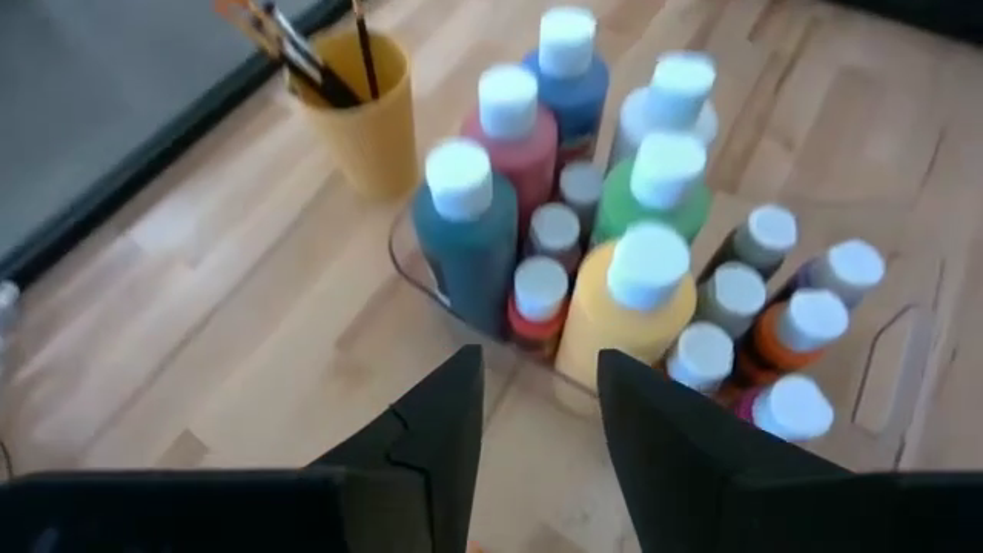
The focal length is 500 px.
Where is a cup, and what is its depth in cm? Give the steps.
Position in the image: (366, 131)
Endpoints: (344, 33), (359, 192)
Size in pixels = sqrt((359 - 344)**2 + (192 - 33)**2) = 160 px
Physical size ~ 11.3 cm
Distance from the camera = focal length * physical size / size in pixels = 500 * 11.3 / 160 = 35.3 cm
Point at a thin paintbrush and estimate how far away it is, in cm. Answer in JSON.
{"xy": [363, 36], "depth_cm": 32.6}
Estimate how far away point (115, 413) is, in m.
0.330
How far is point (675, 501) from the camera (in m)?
0.071
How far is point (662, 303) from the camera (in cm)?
19.4
